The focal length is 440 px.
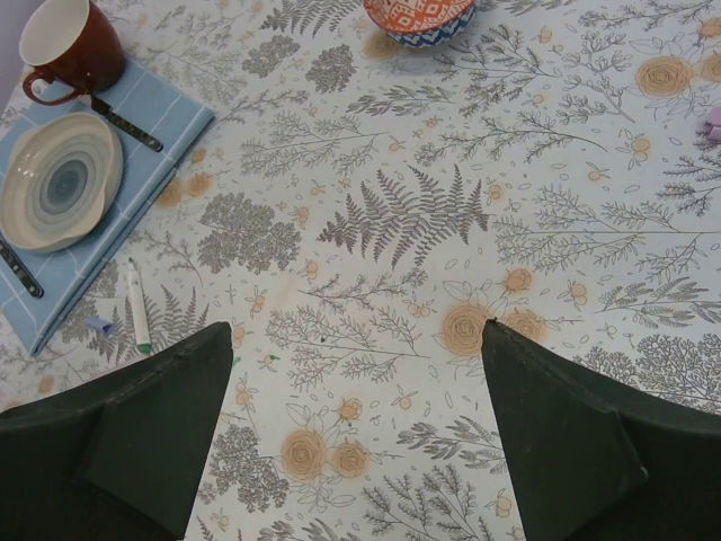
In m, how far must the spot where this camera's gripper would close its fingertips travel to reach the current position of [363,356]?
0.232

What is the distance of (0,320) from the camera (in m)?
0.533

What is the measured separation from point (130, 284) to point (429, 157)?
33.6 centimetres

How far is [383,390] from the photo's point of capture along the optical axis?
1.189 feet

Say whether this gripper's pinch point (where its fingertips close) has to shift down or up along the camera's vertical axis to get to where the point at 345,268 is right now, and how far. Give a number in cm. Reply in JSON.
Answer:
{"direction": "up", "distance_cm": 2.5}

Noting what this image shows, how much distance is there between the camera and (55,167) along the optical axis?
563 mm

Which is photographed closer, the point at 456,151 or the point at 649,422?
the point at 649,422

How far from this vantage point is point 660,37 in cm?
37.1

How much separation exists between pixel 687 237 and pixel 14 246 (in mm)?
720

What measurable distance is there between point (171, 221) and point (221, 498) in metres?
0.290

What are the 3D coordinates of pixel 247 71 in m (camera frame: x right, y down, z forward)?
(-0.134, -0.240, 0.518)

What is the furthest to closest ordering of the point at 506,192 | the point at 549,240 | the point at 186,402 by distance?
the point at 506,192 > the point at 549,240 > the point at 186,402

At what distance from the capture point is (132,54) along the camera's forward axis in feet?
1.973

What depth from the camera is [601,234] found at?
0.342 m

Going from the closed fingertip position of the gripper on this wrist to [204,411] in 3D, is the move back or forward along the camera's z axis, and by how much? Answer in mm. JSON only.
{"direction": "back", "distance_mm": 26}

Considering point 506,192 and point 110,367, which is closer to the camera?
point 506,192

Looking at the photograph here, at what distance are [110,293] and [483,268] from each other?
1.311 ft

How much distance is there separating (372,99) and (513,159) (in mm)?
158

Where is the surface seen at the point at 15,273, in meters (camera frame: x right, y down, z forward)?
(-0.422, -0.003, 0.534)

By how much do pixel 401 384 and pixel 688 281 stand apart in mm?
224

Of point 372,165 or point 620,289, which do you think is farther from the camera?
point 372,165

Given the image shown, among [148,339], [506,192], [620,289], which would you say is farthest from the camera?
[148,339]

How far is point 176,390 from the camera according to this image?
10.5cm

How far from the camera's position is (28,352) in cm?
49.3

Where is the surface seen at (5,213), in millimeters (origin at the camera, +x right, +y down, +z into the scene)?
(-449, -78, 552)

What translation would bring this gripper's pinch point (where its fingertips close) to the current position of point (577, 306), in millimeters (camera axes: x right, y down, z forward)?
(165, 4, 184)

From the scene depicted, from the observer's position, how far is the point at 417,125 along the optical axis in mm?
423
